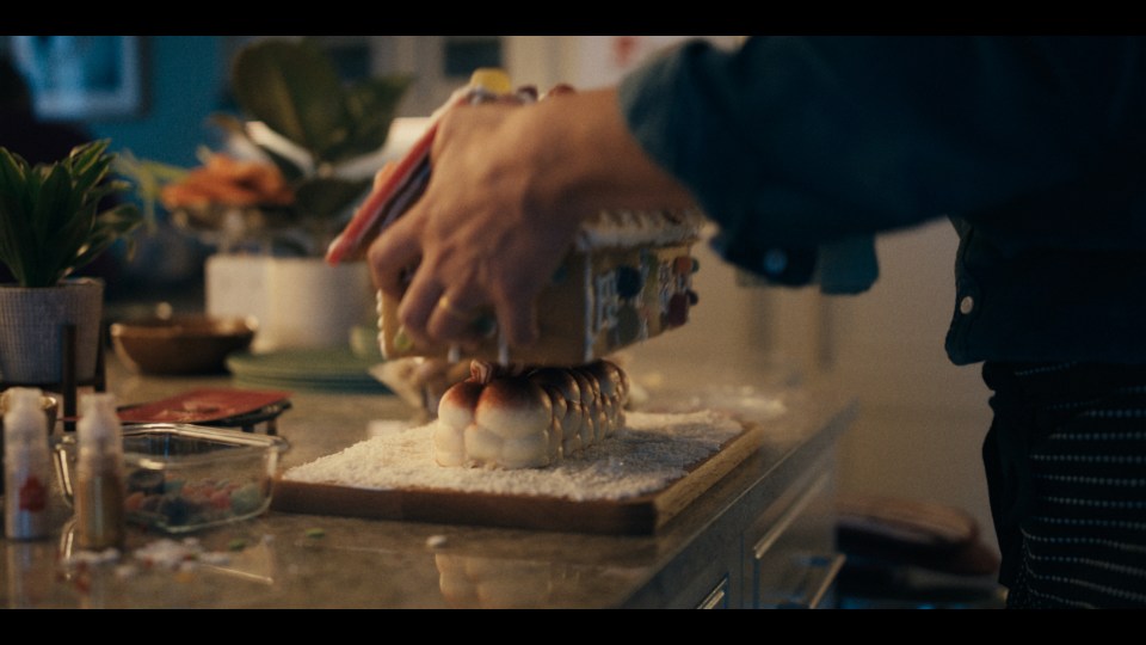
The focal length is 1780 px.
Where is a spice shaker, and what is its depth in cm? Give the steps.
Position in the image: (99, 475)
Endpoints: (99, 392), (100, 550)
Apparent size = sqrt((100 - 99)^2 + (550 - 392)^2) = 158 px
True size: about 10.4 cm
Distance from the camera = focal length * true size / apparent size = 1780 * 10.4 / 158 = 117.2 cm
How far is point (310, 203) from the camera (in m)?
2.06
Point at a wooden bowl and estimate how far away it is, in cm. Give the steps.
Position in the image: (182, 343)
Endpoints: (115, 346), (253, 338)
Apparent size = sqrt((253 - 115)^2 + (346 - 338)^2) = 138 px
True size: about 15.3 cm
Distance from the camera = focal length * true size / apparent size = 1780 * 15.3 / 138 = 197.3 cm
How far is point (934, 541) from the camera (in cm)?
227.9
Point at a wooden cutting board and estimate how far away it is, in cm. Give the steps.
Position in the image: (522, 507)
Endpoints: (271, 507), (762, 442)
Apparent size = sqrt((762 - 271)^2 + (507 - 442)^2) = 495 px
True size: about 34.6 cm
Distance from the camera = focal length * true size / apparent size = 1780 * 34.6 / 495 = 124.4 cm
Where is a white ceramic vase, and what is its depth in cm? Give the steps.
Position in the image: (291, 299)
Endpoints: (207, 286), (376, 314)
Apparent size = sqrt((376 - 207)^2 + (314 - 286)^2) = 171 px
True size: about 20.3 cm
Distance from the camera = focal length * true size / apparent size = 1780 * 20.3 / 171 = 211.3 cm
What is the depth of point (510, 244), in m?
1.15
